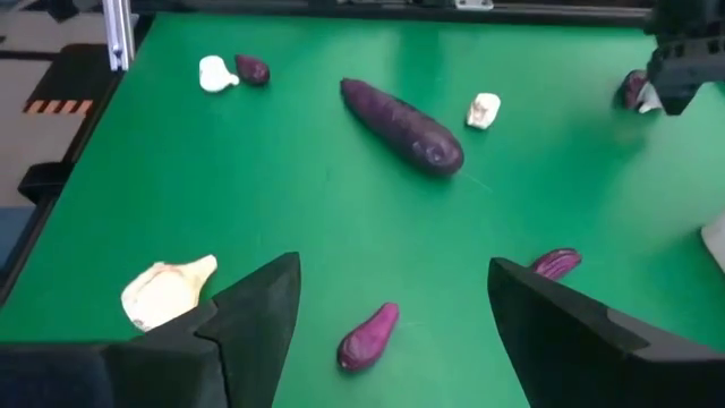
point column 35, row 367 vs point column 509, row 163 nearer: Point column 35, row 367.
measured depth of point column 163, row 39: 443 mm.
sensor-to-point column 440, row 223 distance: 314 mm.
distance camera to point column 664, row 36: 324 mm.
